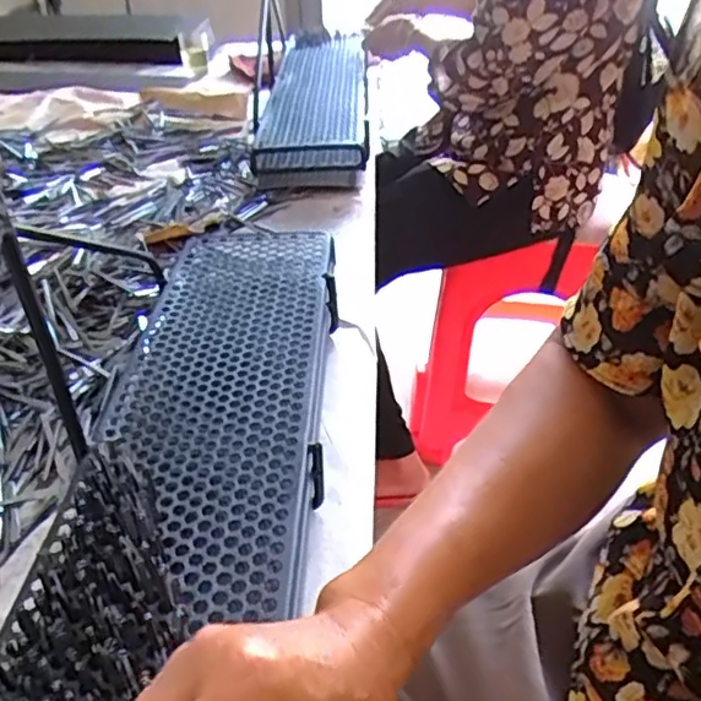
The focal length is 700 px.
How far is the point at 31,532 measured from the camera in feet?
1.54

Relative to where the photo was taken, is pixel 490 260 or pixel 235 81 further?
pixel 235 81

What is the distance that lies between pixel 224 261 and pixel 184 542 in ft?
1.08

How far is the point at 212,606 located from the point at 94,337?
1.153ft

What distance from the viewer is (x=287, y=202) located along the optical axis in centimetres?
91.6

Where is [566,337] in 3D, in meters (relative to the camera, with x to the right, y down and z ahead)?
(0.119, -0.007, 0.383)

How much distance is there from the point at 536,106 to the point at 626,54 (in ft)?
0.43

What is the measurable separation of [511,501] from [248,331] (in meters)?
0.29

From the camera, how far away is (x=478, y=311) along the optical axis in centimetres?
116.4

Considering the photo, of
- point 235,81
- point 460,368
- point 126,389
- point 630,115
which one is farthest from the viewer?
point 235,81

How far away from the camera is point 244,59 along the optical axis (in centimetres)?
150.8

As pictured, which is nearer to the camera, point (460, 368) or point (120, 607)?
point (120, 607)

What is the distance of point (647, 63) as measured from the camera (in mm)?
1001

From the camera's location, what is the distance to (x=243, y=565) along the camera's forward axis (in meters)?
0.38

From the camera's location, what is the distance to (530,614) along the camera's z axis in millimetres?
433

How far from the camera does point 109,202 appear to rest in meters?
0.94

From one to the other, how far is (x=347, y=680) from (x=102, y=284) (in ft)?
1.75

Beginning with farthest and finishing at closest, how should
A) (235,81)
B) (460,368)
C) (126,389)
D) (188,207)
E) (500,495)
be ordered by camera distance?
(235,81) > (460,368) > (188,207) > (126,389) > (500,495)

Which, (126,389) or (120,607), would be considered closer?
(120,607)

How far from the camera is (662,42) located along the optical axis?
0.96 metres

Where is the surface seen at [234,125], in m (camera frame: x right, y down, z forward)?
(-0.194, -0.376, 1.167)

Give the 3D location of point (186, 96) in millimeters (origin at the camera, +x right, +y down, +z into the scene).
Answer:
(-302, -470, 1289)

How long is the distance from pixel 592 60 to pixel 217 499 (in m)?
0.82
